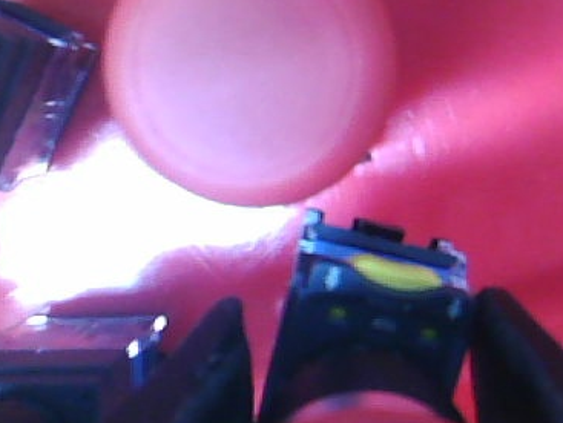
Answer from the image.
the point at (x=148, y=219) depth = 18.4 centimeters
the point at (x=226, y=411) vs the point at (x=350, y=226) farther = the point at (x=350, y=226)
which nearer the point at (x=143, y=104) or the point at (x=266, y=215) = the point at (x=143, y=104)
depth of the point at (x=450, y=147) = 17.2 centimeters
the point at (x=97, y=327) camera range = 17.9 centimeters
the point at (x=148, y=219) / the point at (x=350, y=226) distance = 4.8 centimeters
